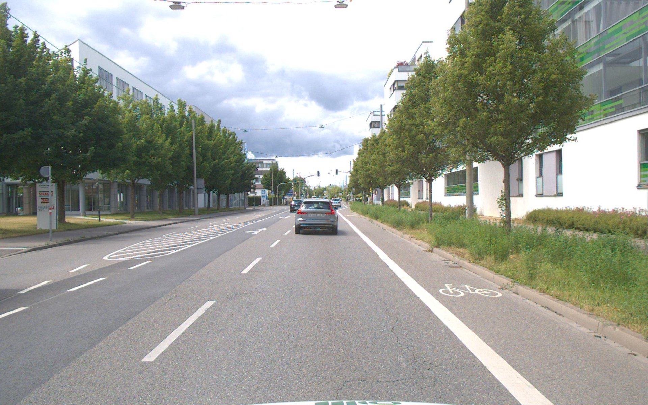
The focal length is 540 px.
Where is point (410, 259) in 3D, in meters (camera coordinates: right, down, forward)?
(2.02, 1.43, 13.47)

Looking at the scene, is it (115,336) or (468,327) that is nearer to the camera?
(115,336)

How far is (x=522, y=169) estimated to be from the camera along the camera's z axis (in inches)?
1319

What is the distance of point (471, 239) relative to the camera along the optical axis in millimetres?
12686

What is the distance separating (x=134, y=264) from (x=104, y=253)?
432cm

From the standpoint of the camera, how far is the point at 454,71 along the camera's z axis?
47.2 ft

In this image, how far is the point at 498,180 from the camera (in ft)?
125

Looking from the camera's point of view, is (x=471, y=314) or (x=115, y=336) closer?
(x=115, y=336)

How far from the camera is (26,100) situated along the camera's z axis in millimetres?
23386

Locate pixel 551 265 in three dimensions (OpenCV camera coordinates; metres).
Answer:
(4.02, 1.15, 9.85)

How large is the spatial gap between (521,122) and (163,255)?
33.3 feet

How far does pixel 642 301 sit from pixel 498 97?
878 centimetres

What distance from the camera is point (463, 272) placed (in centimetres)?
1133

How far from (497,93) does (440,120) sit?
187cm

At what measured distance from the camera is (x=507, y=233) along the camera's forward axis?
43.7 ft

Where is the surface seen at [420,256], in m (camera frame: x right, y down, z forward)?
(2.41, 1.44, 14.38)

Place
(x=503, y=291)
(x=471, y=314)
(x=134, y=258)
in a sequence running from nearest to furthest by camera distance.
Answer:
(x=471, y=314) < (x=503, y=291) < (x=134, y=258)

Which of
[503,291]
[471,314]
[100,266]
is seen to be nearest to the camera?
[471,314]

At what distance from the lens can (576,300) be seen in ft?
24.4

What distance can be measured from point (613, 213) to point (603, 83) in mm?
10362

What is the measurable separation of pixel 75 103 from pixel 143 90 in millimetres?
38595

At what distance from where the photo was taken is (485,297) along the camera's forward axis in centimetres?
837

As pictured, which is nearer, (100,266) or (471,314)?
(471,314)
